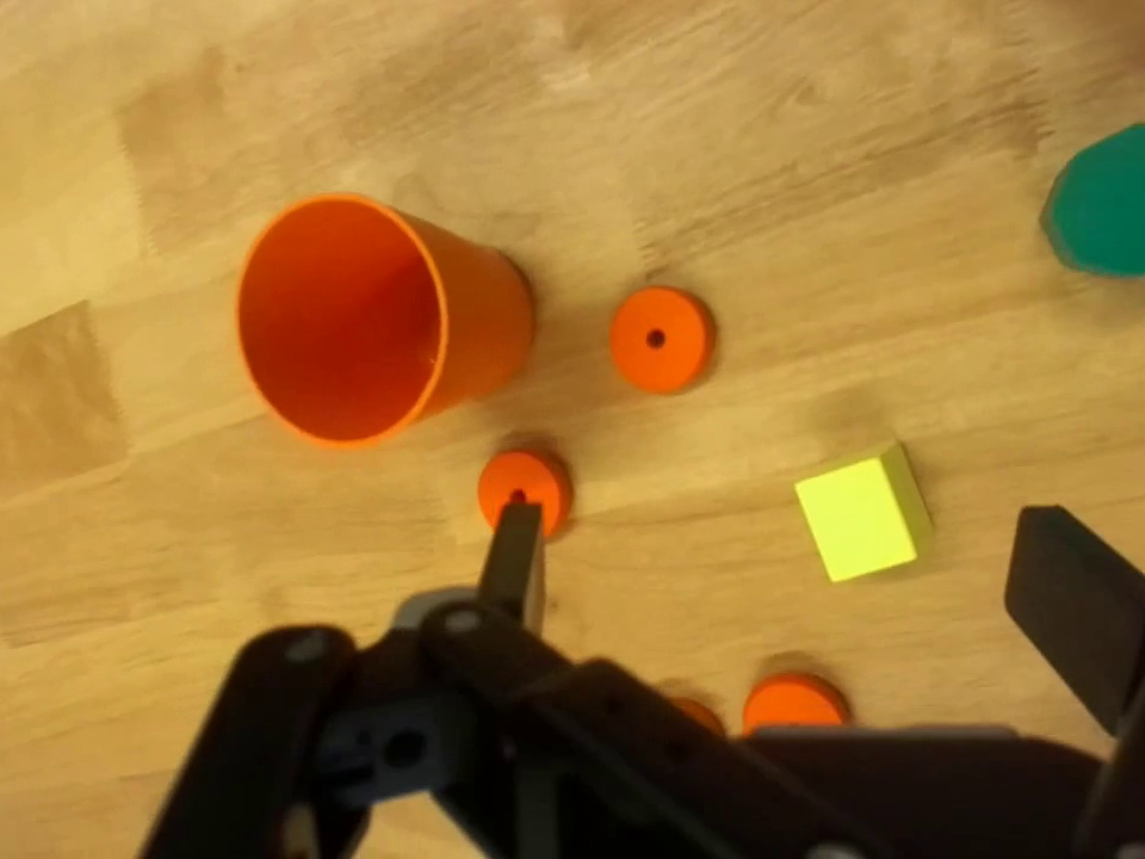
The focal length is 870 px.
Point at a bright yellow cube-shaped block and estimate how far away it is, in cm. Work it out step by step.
Location: (858, 521)
Edge pixels: (846, 462), (886, 570)
Size in pixels = √((886 - 846)² + (570 - 462)²) = 115 px
Real size ≈ 3.6 cm
Depth = focal length × real size / size in pixels = 870 × 3.6 / 115 = 27.2 cm
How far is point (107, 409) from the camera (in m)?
0.414
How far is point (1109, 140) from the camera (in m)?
0.227
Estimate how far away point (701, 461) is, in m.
0.318
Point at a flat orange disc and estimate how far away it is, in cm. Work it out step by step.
Location: (669, 364)
Edge pixels: (663, 285), (663, 393)
Size in pixels = 393 - 285 = 108 px
Real size ≈ 3.7 cm
Depth = focal length × real size / size in pixels = 870 × 3.7 / 108 = 29.8 cm
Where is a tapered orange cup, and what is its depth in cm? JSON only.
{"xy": [483, 317], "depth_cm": 27.8}
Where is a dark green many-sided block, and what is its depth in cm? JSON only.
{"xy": [1134, 202], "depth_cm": 22.7}
